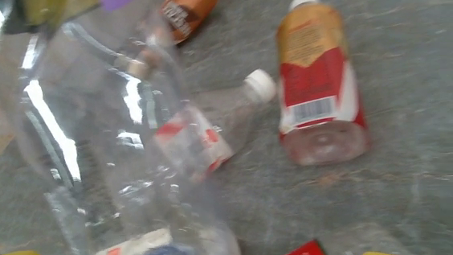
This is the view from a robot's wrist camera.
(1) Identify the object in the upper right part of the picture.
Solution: It is a plastic bottle with a red and gold label and a barcode.
(2) Is the thing at (316, 79) more than 14 centimeters wide, edge to edge? (yes/no)
Solution: no
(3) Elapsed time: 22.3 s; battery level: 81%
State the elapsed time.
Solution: 22.3 s
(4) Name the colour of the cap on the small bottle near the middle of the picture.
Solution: White
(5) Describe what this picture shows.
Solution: A blurry view of plastic bottles and other packaging scattered on a grey surface, with a large clear plastic item on the left.
